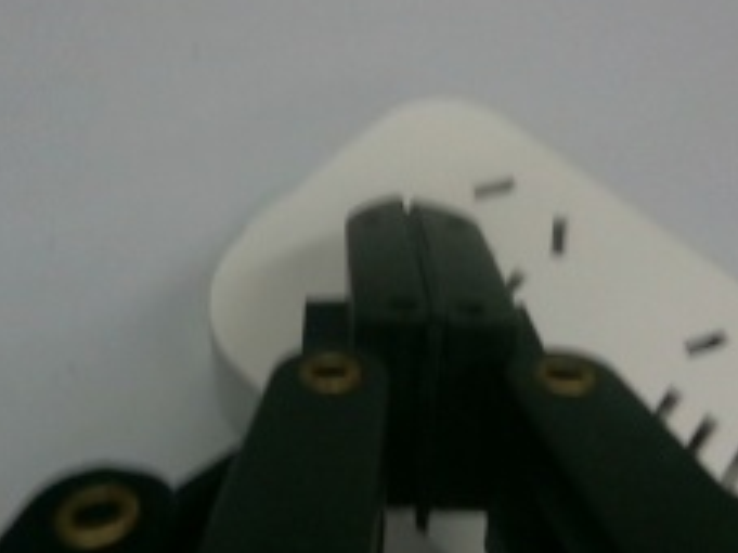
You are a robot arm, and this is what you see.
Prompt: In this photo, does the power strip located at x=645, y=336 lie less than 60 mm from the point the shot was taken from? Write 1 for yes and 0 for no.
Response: 0

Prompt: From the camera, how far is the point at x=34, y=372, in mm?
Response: 129

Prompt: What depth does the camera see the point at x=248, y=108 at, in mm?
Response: 166

